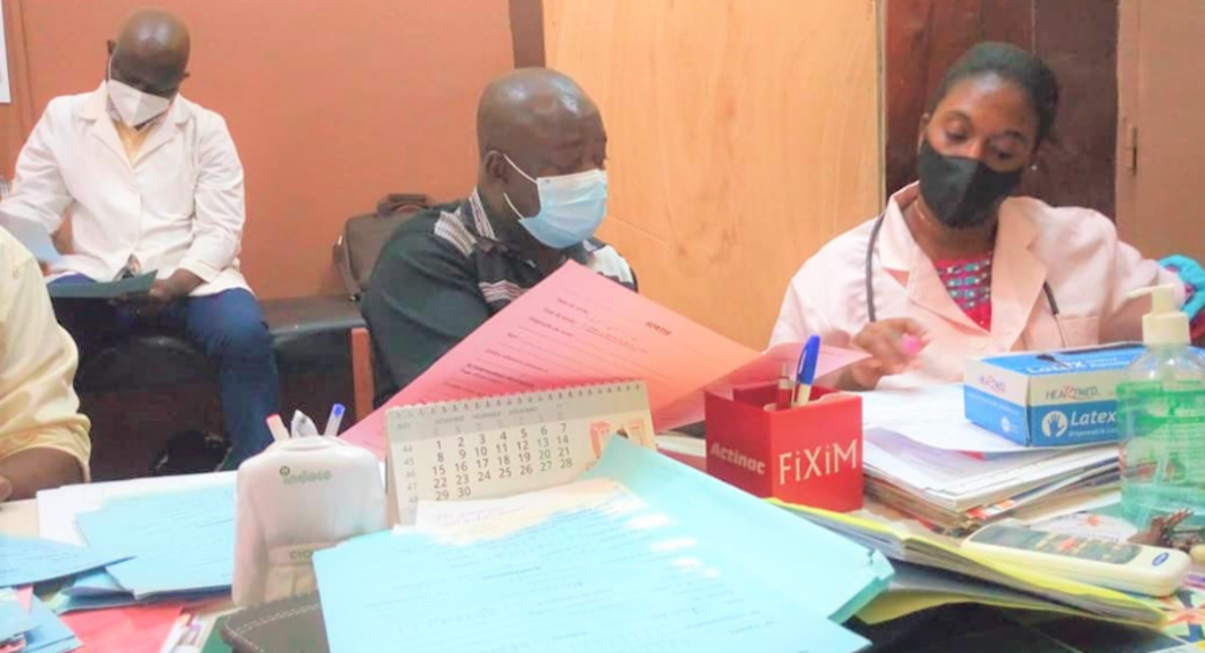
Input: Would you say the pink document lies more than 290 centimeters from where the camera is? Reply YES or NO.
Output: NO
Input: When you look at this picture and think about how far things are from the camera, which would you say is nearer, the light blue folder near x=755, y=530 or the box of latex gloves near x=1050, y=394? Answer in a sentence.
Output: In this photo, of the light blue folder near x=755, y=530 and the box of latex gloves near x=1050, y=394, the one closer to the camera is the light blue folder.
Input: Along the viewing direction, how far away is pixel x=475, y=500? A rough figure will do. Answer in a sentence.
Output: In this image, the depth of pixel x=475, y=500 is roughly 115 centimeters.
Input: Find the distance between the light blue folder near x=755, y=530 and the pink document near x=591, y=352. A rough figure will do. Answer in a sentence.
Output: Between the light blue folder near x=755, y=530 and the pink document near x=591, y=352, the distance is 22 centimeters.
Input: How far back from the lens is the desk calendar? A rough figure will do. Tell me briefly.
Output: The depth at the desk calendar is 117 centimeters.
